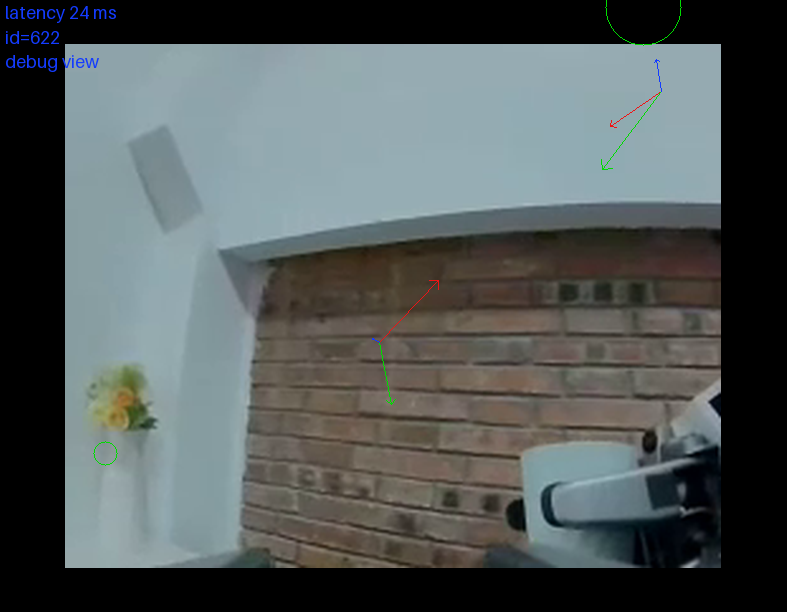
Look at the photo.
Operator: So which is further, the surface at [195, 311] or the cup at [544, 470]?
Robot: It's the surface at [195, 311].
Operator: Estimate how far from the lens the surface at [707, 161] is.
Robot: Estimated at 56 cm.
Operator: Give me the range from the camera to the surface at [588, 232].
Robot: The surface at [588, 232] sits about 74 cm away.
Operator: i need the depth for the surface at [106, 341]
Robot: About 70 cm.
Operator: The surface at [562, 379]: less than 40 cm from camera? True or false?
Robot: False
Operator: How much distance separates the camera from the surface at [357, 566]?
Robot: 67 cm from the camera.
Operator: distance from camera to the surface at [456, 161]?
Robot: Estimated at 71 cm.
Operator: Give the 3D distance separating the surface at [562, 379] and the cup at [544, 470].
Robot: Best guess: 50 cm.
